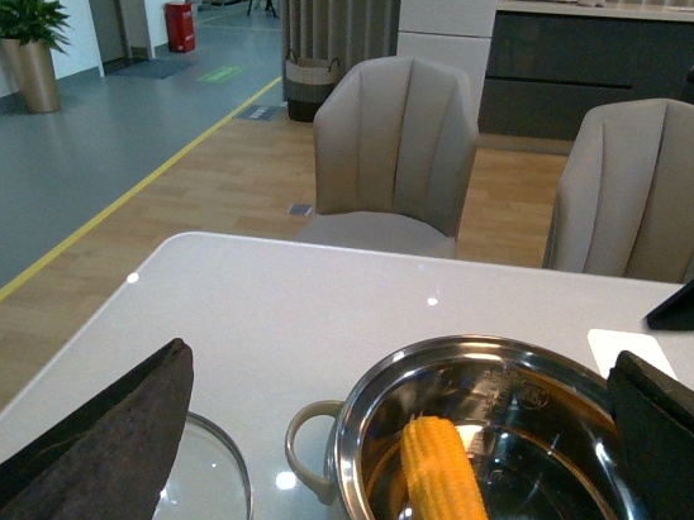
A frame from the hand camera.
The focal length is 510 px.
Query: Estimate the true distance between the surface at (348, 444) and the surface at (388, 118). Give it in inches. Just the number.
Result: 49.9
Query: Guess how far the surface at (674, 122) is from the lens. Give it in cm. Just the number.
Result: 109.2
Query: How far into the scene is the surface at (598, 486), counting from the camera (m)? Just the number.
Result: 0.377
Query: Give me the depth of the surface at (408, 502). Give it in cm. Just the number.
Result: 38.1
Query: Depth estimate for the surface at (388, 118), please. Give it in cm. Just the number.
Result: 148.8
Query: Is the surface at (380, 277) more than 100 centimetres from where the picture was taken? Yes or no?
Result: no
